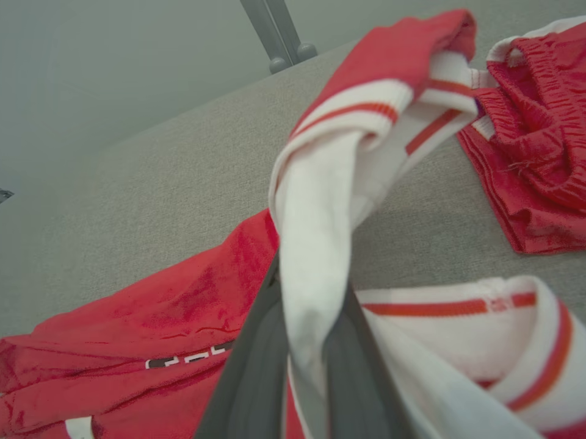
Measured from the camera, the farther of the elastic waistband seen at column 575, row 121 and the spot at pixel column 166, row 164 is the spot at pixel column 166, row 164.
Comparing the spot at pixel column 459, row 178 with the spot at pixel column 60, row 141, the nearer to the camera is the spot at pixel column 459, row 178.
From where the picture was taken, the spot at pixel column 28, row 141 is about 31.0 inches away.
The depth of the spot at pixel column 450, row 200 is 7.8 inches.
The distance between the camera and the spot at pixel column 559, row 242 comes out to 6.1 inches.
From where the picture was taken, the spot at pixel column 583, row 41 is about 7.1 inches away.
